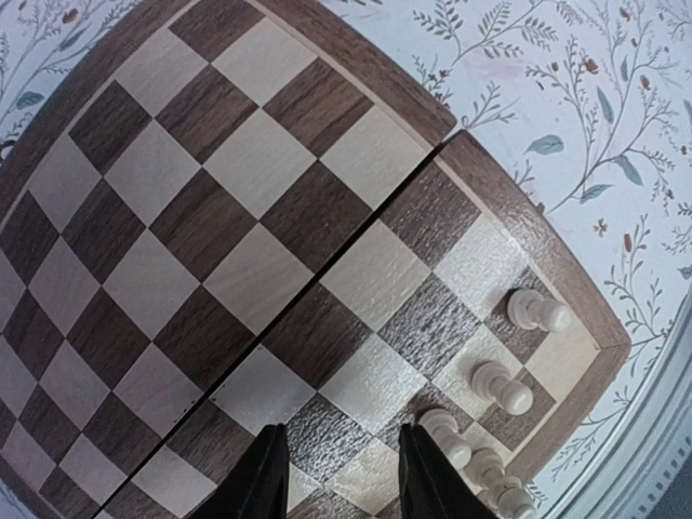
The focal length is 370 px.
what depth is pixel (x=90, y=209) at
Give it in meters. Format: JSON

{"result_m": 0.121}

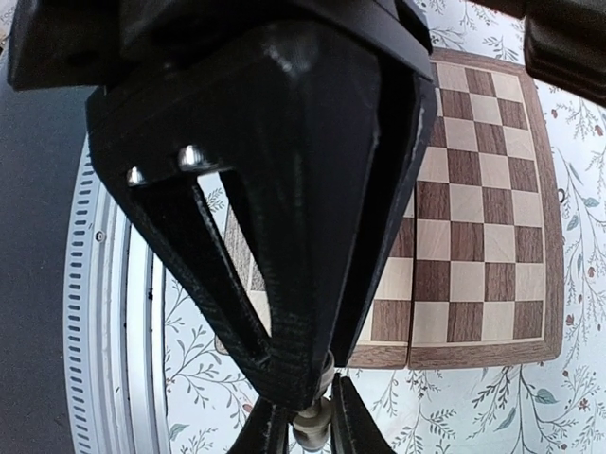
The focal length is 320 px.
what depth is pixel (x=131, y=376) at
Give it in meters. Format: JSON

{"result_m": 0.248}

